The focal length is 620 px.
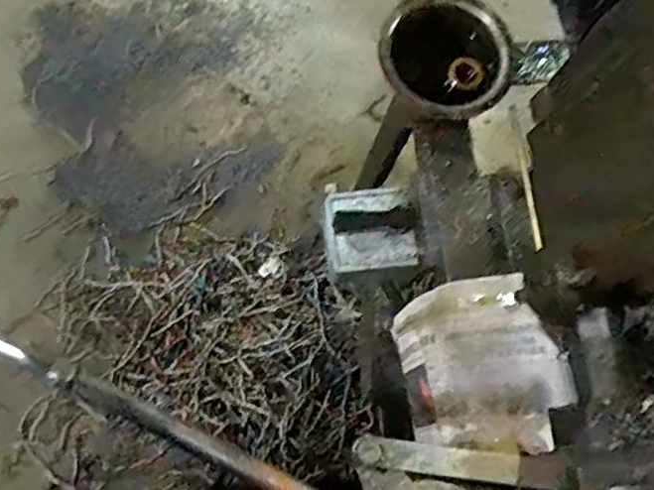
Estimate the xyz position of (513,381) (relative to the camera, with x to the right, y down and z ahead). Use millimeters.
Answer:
(172, 126, 583)

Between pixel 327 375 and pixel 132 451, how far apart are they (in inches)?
16.57

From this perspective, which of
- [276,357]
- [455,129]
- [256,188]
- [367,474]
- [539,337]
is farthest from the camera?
[256,188]

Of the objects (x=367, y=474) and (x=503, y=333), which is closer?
(x=367, y=474)

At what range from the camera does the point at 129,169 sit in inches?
54.68

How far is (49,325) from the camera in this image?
49.12 inches

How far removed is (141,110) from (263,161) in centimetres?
31.2

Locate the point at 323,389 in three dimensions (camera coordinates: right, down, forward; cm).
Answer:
(-0.8, 28.2, 120.7)

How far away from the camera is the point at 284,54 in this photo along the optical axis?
147.1cm

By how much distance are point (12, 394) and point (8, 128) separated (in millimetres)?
572

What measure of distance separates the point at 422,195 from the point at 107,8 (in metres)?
1.149

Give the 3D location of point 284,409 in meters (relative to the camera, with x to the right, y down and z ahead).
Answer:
(-0.083, 0.317, 1.187)

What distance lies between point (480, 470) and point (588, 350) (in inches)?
5.79

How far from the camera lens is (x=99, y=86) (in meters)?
1.414

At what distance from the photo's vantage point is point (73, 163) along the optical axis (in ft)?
4.444

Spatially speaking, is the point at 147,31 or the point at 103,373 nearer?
the point at 103,373

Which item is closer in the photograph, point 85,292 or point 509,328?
point 509,328

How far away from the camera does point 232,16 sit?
1.508 m

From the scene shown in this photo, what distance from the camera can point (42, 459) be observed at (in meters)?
1.193

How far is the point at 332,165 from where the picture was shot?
142.6 centimetres

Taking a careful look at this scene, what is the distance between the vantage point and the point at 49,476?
1188mm

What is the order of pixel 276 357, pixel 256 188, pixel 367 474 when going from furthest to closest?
1. pixel 256 188
2. pixel 276 357
3. pixel 367 474

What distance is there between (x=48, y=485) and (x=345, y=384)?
618mm
